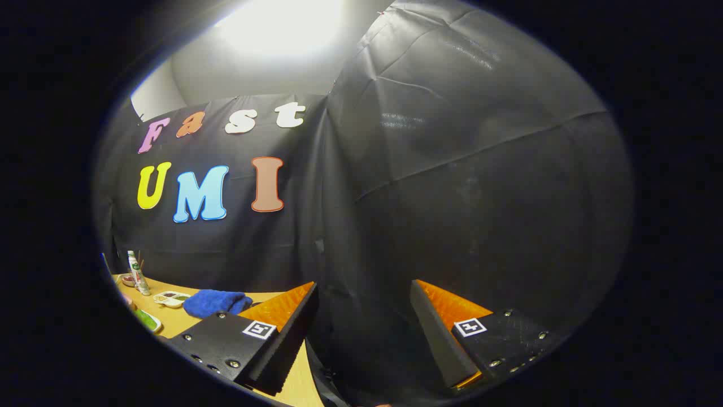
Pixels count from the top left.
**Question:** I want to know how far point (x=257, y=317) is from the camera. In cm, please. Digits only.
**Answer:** 7.6

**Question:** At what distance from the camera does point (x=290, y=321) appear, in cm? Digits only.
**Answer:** 7.9

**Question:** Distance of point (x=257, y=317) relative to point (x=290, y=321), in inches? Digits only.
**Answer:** 0.8

